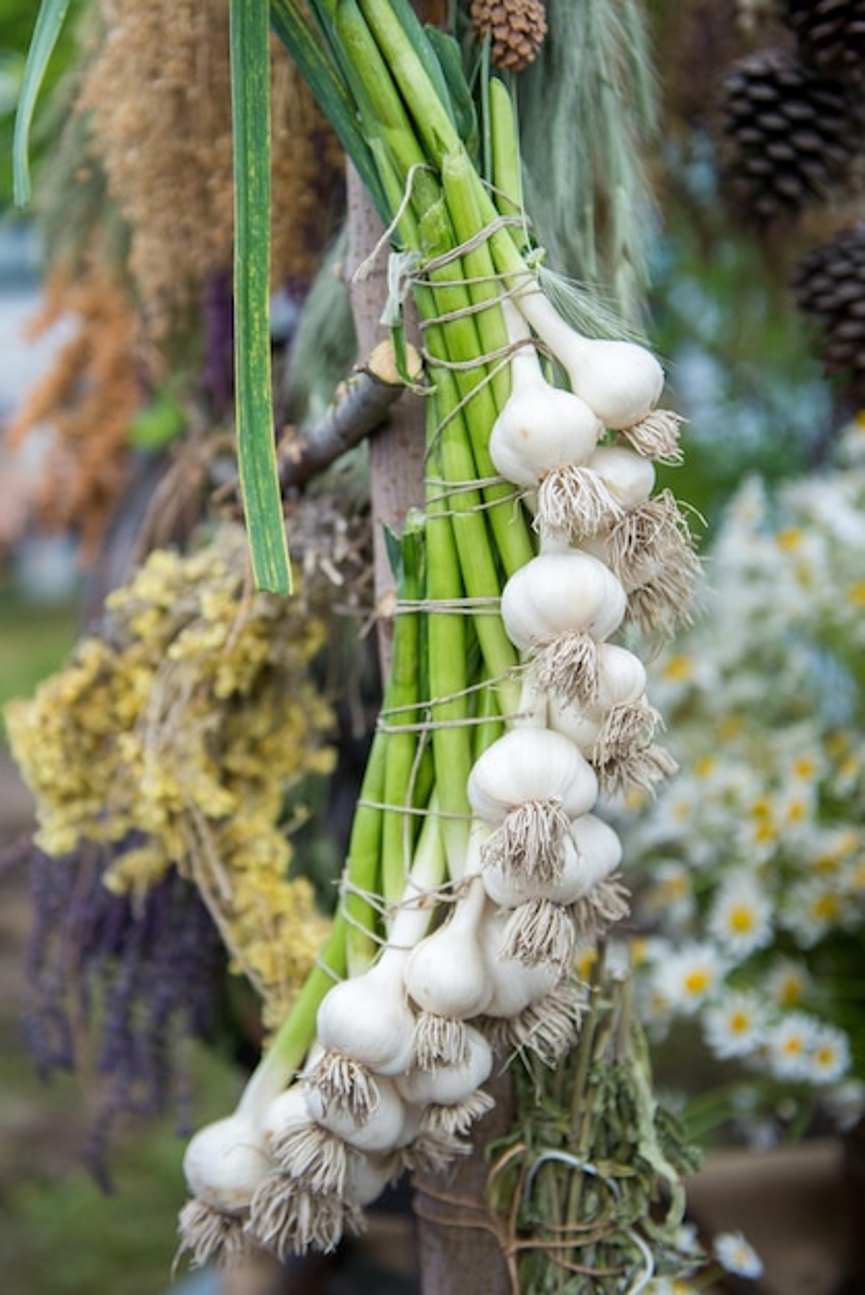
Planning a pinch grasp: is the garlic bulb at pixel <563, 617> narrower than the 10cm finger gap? Yes
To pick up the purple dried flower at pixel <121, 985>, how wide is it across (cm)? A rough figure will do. 10
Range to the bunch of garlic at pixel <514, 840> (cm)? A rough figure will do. 69
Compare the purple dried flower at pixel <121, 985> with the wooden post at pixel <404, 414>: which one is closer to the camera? wooden post
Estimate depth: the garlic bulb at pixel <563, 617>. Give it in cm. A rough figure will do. 70
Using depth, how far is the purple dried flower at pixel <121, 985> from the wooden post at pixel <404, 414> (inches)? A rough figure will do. 14
